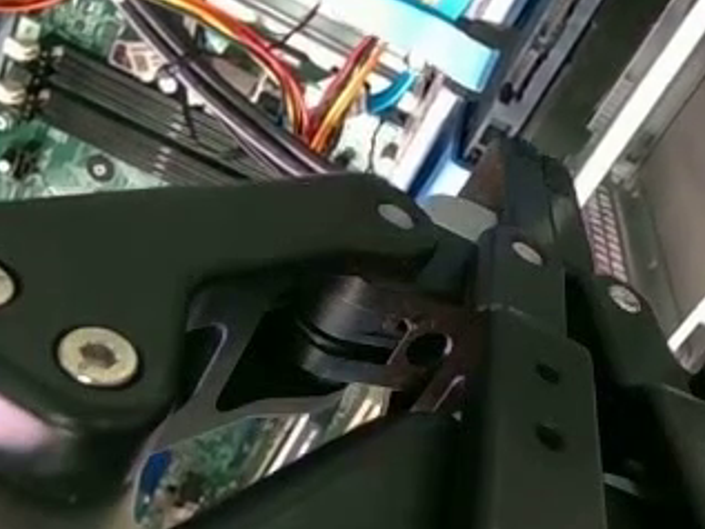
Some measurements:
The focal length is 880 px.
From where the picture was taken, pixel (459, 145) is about 21 cm away.
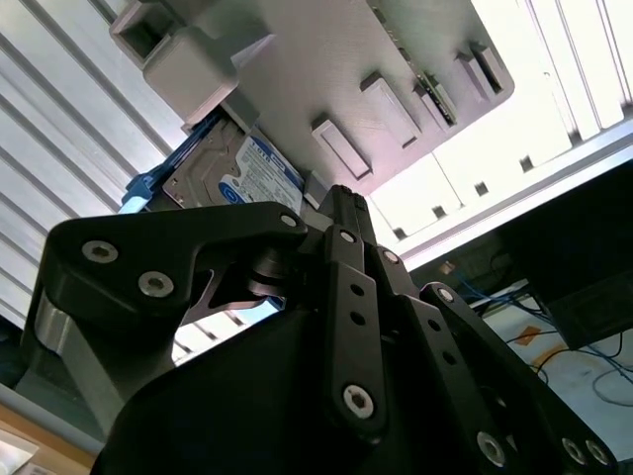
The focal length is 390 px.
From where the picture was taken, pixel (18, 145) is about 33 cm away.
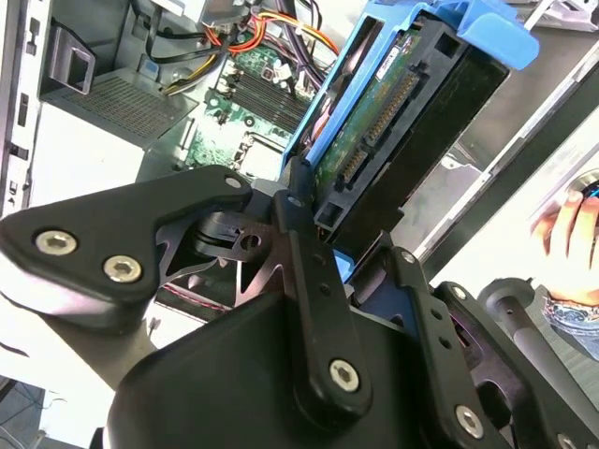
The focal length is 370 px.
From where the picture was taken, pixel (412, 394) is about 8 cm away.
